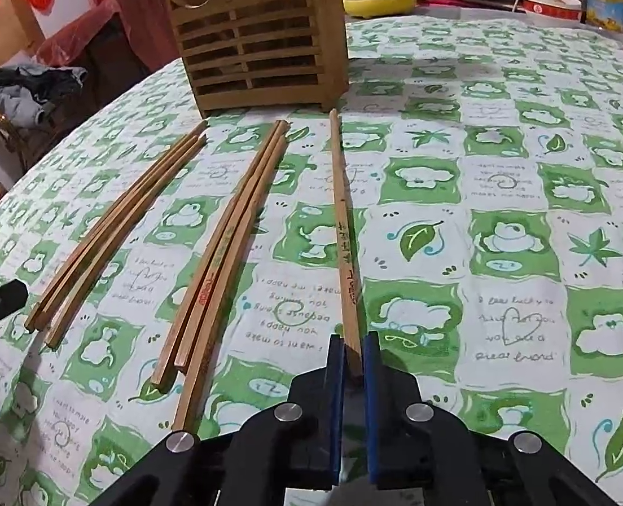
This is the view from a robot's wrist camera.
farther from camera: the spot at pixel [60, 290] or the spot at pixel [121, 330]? The spot at pixel [60, 290].
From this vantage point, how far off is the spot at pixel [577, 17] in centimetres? 38.3 centimeters.
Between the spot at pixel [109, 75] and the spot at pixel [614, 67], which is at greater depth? The spot at pixel [109, 75].
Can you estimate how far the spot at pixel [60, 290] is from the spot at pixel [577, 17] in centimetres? 81.5 centimeters.
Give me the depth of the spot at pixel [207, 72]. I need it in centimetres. 28.7 centimeters.
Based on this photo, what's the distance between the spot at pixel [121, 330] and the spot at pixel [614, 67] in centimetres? 59.4 centimeters.
